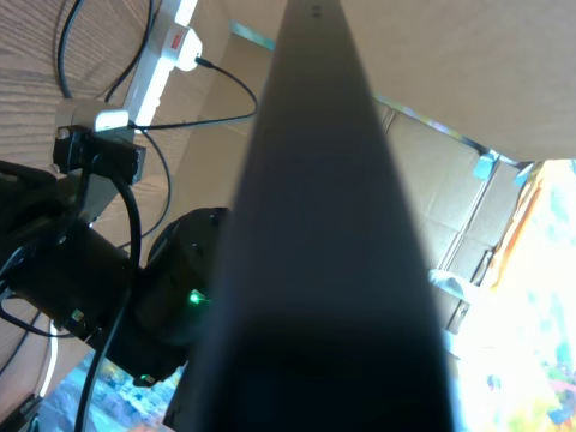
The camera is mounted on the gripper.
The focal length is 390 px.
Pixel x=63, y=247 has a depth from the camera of 22.4 centimetres.
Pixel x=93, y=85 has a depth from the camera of 41.3 centimetres.
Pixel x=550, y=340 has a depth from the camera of 107.8 centimetres.
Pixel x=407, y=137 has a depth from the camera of 97.4 centimetres.
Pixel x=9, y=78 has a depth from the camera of 29.1 centimetres.
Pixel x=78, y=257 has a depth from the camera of 22.6 centimetres.
